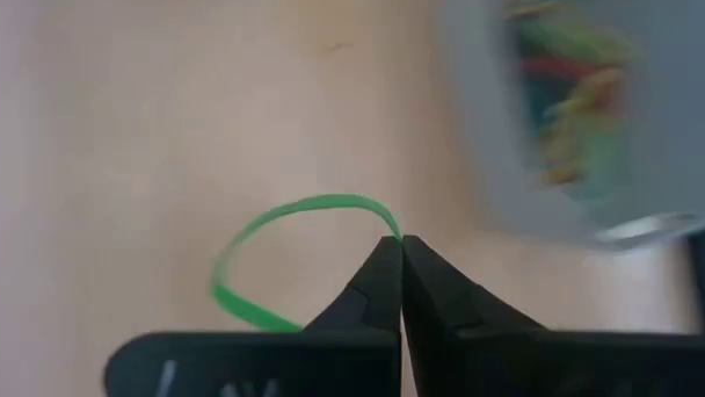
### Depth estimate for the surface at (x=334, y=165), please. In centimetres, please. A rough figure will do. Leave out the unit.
23

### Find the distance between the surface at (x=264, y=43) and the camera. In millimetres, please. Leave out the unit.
220

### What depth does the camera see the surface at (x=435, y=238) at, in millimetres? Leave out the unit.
246

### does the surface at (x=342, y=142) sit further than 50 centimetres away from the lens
No.

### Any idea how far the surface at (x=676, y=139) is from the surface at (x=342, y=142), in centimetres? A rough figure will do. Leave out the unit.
22

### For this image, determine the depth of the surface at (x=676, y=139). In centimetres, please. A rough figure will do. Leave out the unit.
24

